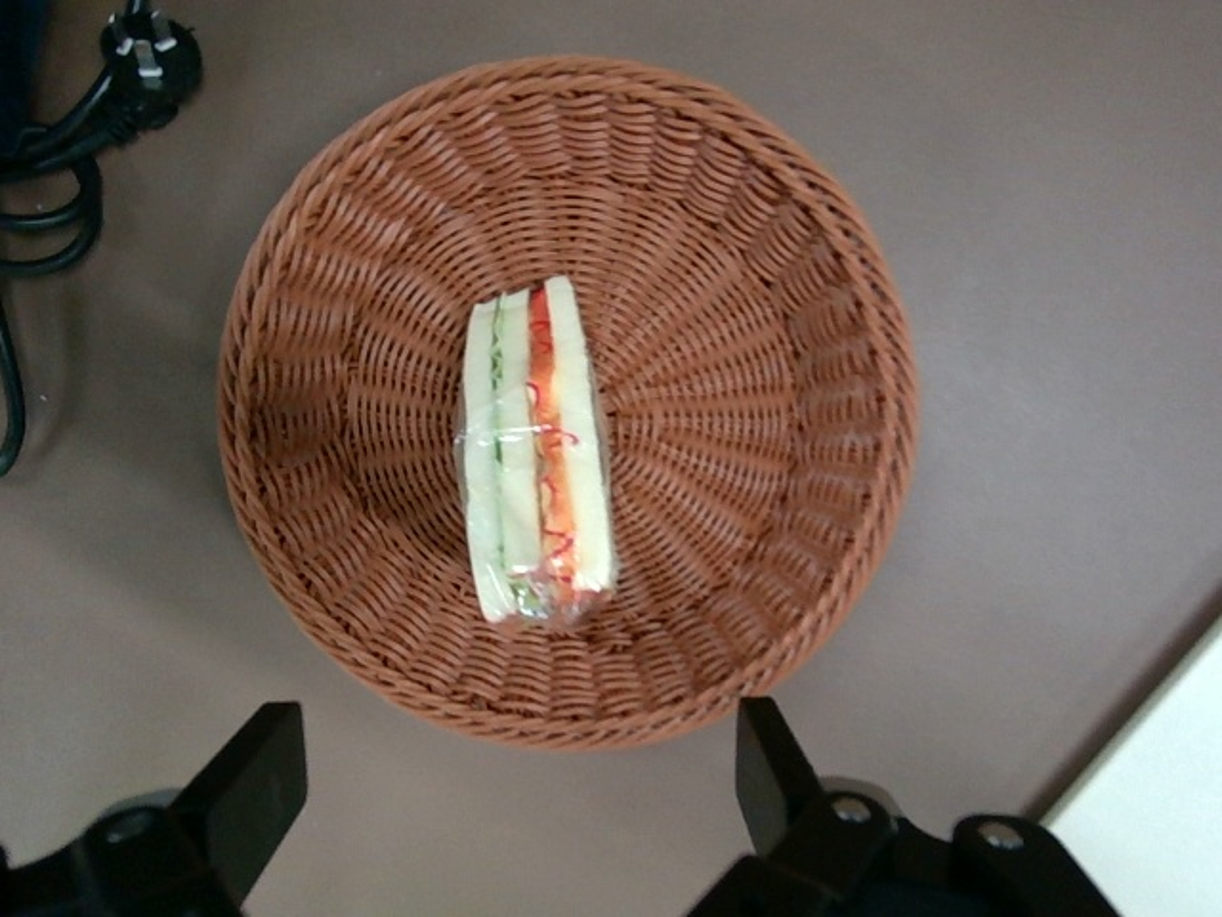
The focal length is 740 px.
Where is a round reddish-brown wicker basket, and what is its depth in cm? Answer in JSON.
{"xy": [745, 316], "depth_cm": 34.1}
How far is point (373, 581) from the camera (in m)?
0.348
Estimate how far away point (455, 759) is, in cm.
39.6
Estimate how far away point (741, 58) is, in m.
0.338
